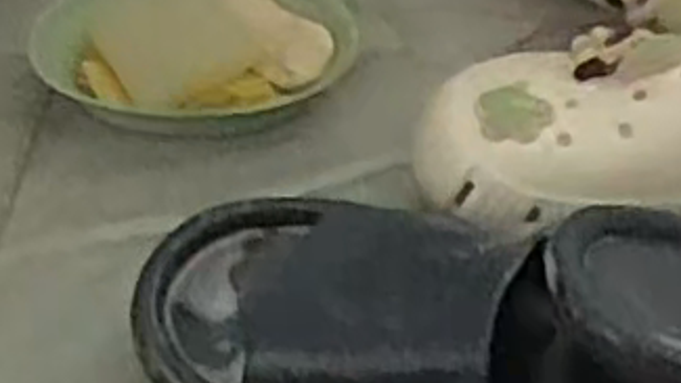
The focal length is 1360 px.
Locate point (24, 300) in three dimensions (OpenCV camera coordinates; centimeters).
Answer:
(-13.2, 4.6, 55.7)

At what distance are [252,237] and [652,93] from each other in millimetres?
170

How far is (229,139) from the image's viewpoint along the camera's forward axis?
2.040 feet

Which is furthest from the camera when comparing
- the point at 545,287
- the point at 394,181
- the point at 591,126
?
the point at 394,181

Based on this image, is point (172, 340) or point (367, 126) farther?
point (367, 126)

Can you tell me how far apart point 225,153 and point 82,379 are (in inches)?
5.19

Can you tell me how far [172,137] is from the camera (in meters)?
0.62

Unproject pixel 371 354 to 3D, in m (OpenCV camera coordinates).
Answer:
(0.011, 0.058, 0.483)

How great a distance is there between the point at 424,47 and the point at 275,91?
3.43 inches

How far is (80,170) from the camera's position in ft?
1.97

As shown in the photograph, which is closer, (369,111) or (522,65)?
(522,65)

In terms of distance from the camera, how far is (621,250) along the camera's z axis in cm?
49.9

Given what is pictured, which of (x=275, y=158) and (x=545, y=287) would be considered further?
(x=275, y=158)

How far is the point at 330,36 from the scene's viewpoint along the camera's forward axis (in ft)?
2.11

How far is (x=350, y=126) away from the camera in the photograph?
632mm

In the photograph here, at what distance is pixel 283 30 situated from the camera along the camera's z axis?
0.65 m

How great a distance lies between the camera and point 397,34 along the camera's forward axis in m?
0.68

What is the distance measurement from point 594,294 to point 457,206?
95mm

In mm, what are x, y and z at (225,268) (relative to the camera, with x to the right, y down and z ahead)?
(-45, 30, 526)

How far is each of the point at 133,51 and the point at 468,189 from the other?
0.599 feet

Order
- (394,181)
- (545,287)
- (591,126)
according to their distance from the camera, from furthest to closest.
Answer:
(394,181) > (591,126) > (545,287)

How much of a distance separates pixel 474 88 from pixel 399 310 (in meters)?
0.12

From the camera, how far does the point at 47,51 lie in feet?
2.08
